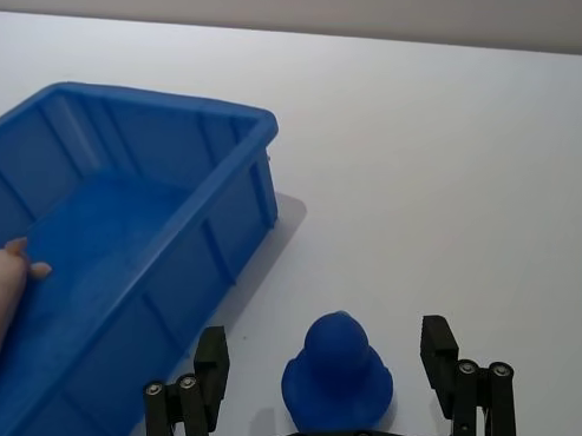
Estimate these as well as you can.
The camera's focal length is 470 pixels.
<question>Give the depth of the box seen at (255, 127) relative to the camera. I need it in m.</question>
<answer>0.249 m.</answer>
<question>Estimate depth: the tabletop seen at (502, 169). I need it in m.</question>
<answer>0.304 m.</answer>
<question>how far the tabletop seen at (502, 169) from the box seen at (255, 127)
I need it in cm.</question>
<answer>17.0 cm.</answer>
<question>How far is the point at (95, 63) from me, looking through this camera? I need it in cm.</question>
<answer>52.0 cm.</answer>
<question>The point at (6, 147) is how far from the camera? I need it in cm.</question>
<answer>29.6 cm.</answer>
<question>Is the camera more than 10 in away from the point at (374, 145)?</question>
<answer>Yes.</answer>
